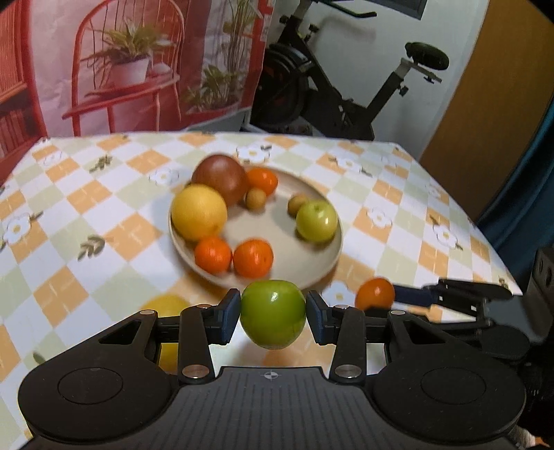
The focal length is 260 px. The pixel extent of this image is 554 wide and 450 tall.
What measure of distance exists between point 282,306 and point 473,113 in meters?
0.888

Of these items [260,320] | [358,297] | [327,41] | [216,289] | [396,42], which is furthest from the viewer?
[327,41]

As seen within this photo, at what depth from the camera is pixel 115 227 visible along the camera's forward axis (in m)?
0.264

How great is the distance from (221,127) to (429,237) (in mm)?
1094

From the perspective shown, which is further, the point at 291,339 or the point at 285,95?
the point at 285,95

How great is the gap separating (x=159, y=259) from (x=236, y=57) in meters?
1.063

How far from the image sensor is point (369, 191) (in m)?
0.407

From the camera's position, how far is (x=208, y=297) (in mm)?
235

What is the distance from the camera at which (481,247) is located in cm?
37.7

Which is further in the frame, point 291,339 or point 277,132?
point 277,132

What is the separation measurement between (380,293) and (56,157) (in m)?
0.526

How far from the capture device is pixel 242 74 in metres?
1.048

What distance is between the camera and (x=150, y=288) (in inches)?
8.93

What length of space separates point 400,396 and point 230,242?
9.67 inches

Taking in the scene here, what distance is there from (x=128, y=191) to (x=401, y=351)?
34.6 centimetres

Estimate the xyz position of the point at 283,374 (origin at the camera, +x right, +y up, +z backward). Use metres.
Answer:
(0.003, -0.037, -0.061)

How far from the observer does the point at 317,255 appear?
28.4 cm

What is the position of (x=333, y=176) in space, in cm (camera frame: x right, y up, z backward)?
(10.3, 9.7, -41.8)

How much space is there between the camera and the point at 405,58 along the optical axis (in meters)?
0.983

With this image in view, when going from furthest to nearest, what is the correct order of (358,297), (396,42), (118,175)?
1. (396,42)
2. (118,175)
3. (358,297)

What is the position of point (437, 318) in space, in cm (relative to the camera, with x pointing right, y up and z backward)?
(20.4, -10.4, -25.9)

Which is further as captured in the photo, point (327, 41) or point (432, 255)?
point (327, 41)

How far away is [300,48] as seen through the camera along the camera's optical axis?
3.428ft
